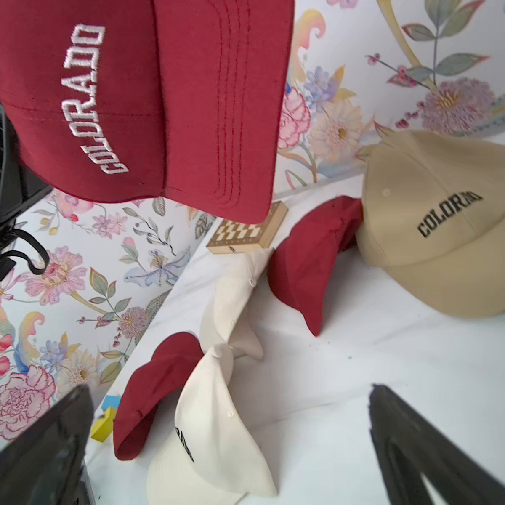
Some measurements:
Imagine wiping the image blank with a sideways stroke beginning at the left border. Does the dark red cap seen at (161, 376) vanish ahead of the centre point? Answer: yes
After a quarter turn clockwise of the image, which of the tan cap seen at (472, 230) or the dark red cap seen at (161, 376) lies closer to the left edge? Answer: the dark red cap
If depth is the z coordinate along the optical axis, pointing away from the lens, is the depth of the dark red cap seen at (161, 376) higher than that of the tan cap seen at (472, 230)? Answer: yes
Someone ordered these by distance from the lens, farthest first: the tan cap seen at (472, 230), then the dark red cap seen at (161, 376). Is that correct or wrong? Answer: wrong
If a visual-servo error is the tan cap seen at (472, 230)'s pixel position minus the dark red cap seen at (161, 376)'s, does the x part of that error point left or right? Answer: right
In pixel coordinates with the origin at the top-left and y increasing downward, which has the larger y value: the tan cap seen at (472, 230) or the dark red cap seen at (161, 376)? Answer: the dark red cap
